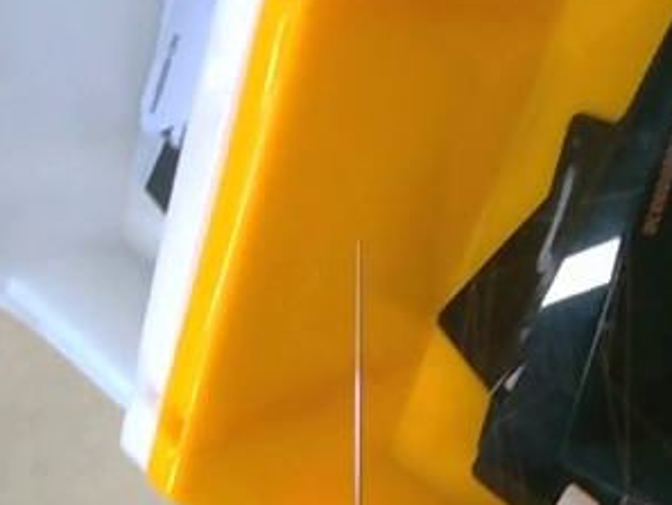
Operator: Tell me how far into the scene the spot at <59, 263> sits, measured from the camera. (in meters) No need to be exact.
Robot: 0.30 m
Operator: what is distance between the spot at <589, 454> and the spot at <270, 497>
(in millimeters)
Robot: 73 mm
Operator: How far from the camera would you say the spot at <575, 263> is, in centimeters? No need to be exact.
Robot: 21 cm
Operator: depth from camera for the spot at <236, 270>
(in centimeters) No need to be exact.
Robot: 18 cm
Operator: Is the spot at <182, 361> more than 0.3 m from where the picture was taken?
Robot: no
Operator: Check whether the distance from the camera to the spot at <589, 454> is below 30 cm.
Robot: yes
